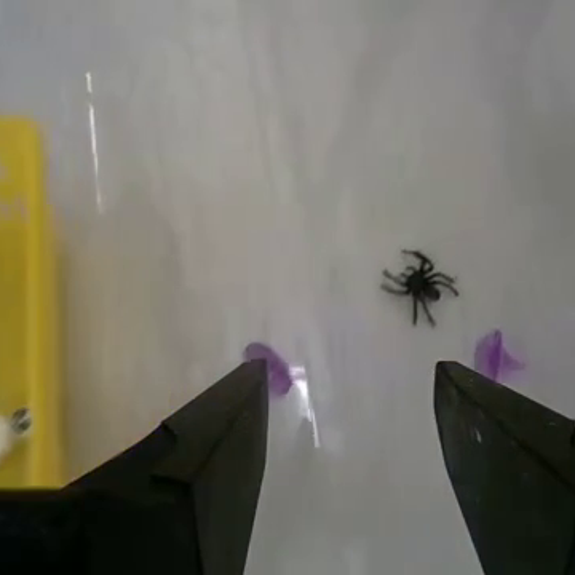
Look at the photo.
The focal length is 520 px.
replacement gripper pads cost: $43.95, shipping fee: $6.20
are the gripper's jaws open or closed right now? open
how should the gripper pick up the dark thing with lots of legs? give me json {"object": "black spider", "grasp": "pinch around the body", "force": "light", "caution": "the legs are thin, so avoid bending them"}
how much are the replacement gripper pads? $43.95
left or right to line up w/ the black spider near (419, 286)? Right
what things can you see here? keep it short a black spider, two purple bits, a yellow object and black gripper fingers
